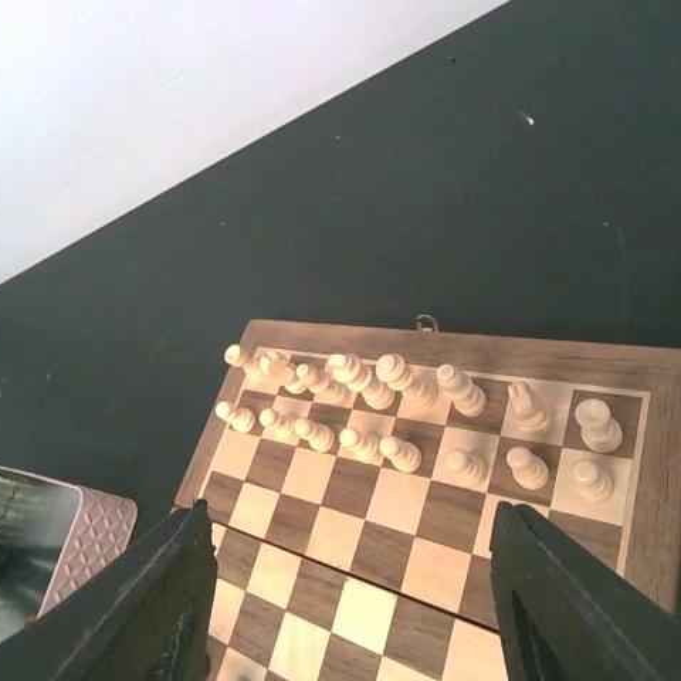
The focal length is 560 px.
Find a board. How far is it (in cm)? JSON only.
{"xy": [409, 535], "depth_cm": 28.2}
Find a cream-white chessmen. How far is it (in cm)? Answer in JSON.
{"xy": [602, 433], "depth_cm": 24.3}
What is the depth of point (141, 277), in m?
0.575
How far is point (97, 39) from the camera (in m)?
0.509
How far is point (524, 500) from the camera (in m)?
0.262
